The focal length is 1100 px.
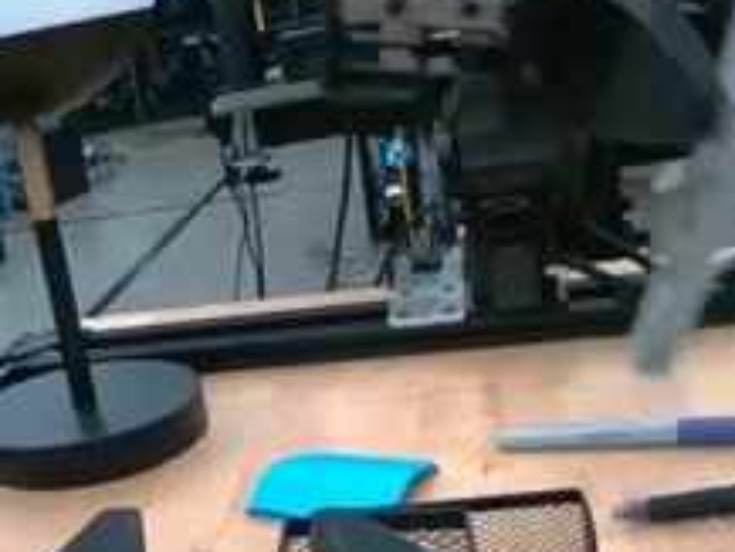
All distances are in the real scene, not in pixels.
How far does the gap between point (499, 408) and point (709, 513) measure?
6.64 inches

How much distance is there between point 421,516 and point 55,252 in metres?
0.318

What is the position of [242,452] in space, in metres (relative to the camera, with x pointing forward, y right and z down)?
(0.639, -0.074, 0.103)

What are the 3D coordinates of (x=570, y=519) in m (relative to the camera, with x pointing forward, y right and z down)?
(0.431, 0.073, 0.092)

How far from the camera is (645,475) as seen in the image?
0.556 metres

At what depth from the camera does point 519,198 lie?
2.592 feet

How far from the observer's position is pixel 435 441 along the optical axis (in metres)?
0.622

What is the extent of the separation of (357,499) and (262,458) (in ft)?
0.300

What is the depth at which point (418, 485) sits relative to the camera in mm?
571

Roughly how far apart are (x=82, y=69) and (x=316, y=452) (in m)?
0.249

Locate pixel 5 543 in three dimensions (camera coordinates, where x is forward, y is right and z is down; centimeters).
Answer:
(54.9, -19.0, 14.1)

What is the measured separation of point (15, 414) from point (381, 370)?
242 mm

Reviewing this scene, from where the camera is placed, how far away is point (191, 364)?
2.591 ft

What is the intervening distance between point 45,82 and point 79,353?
0.590ft

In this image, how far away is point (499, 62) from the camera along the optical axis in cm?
32.0

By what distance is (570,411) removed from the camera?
2.114ft

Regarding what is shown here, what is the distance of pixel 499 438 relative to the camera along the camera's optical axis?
0.619 m

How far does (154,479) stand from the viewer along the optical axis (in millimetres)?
613
